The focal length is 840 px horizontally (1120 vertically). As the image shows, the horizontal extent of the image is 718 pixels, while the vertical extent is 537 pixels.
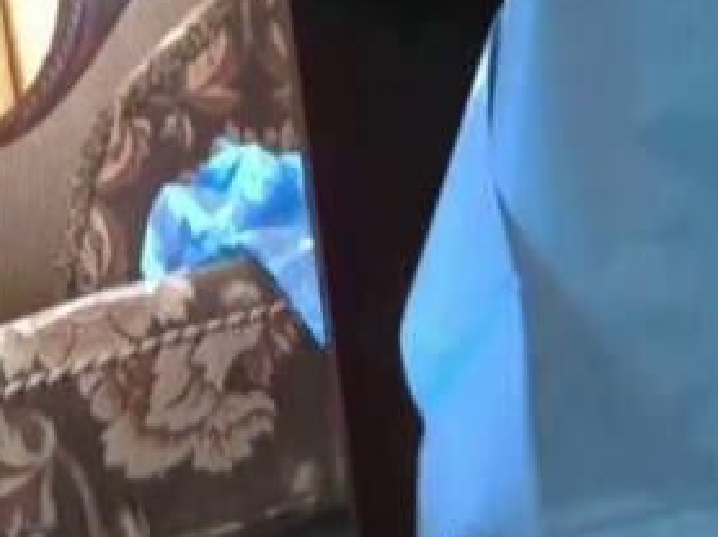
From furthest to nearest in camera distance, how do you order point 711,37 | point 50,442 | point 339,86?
point 50,442
point 339,86
point 711,37

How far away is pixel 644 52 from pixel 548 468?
0.087 meters

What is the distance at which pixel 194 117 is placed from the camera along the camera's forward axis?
4.924 feet

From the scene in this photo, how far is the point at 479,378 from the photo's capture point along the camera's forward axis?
246mm

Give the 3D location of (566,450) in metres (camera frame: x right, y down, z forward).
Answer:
(0.057, 0.039, 0.252)

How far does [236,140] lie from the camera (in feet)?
4.921

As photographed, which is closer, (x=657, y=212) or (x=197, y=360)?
(x=657, y=212)

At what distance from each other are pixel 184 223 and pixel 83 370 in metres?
0.422

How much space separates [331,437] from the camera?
0.909 m

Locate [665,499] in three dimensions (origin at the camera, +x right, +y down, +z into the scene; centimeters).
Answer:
(9.0, 5.3, 27.4)

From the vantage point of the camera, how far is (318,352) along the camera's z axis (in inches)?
36.04

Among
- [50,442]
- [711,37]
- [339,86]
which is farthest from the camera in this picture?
[50,442]

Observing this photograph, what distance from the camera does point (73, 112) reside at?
1.731 m

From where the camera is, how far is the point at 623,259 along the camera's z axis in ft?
0.794

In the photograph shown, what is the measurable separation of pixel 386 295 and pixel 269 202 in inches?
29.55

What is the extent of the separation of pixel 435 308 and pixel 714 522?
0.100m

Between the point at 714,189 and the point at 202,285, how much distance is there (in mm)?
748

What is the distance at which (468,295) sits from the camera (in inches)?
9.66

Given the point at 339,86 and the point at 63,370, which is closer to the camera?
the point at 339,86

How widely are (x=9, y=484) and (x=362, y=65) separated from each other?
1.647ft

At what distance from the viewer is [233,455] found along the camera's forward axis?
2.885 ft

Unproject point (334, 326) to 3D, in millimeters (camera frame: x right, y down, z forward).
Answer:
(-20, 32, 614)

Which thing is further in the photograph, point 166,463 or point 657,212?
point 166,463
